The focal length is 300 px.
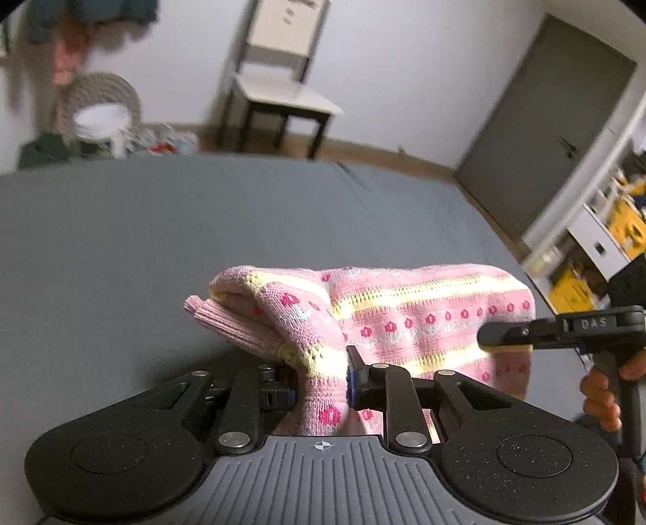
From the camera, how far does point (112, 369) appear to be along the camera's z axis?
209mm

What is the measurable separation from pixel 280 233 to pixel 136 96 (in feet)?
4.60

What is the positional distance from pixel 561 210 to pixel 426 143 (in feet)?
3.86

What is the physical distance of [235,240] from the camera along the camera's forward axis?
356mm

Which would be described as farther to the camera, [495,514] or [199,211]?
[199,211]

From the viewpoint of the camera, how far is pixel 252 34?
1.03m

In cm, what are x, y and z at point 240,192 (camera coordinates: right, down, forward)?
(-11.8, -12.9, 41.6)

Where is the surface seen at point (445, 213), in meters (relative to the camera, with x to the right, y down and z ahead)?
(0.265, -0.148, 0.606)

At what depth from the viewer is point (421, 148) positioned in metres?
2.13

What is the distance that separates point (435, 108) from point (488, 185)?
0.83m

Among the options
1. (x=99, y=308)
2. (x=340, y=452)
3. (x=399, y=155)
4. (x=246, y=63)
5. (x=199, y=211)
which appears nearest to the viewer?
(x=340, y=452)

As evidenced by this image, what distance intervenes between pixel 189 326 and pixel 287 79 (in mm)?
1501

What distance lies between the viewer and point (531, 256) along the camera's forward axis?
171.0cm

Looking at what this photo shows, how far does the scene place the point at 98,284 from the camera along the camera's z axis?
24.7cm

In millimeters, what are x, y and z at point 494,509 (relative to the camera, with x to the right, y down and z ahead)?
(33, 43, 39)

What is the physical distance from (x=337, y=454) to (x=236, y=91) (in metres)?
1.35

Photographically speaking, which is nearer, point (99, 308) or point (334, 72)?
point (99, 308)

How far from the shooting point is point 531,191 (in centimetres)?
189.3

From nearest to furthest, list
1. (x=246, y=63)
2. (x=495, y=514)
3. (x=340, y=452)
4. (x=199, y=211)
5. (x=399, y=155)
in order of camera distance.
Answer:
1. (x=495, y=514)
2. (x=340, y=452)
3. (x=199, y=211)
4. (x=246, y=63)
5. (x=399, y=155)

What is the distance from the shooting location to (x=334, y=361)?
11.1cm

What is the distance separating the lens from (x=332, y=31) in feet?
3.95

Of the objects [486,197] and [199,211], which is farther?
[486,197]

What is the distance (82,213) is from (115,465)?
1.210ft
